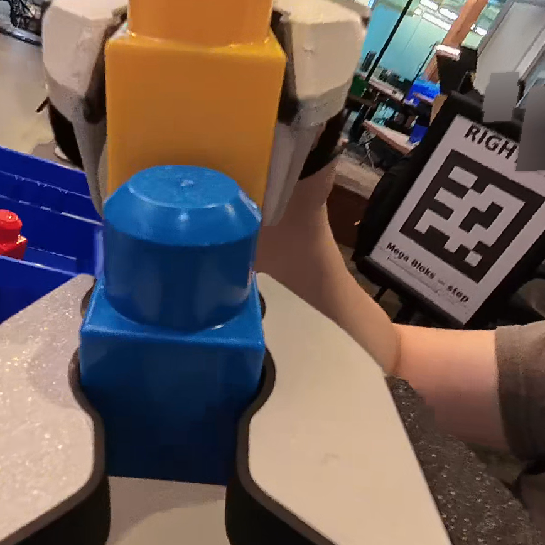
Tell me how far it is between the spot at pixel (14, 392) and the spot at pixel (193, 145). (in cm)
6cm.
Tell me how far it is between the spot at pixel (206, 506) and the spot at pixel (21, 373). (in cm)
33cm.
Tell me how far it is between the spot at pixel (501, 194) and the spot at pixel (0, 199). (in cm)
70cm.
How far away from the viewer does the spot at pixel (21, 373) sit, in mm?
83mm.
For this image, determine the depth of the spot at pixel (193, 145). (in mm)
101mm.
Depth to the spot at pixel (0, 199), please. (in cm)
50cm.
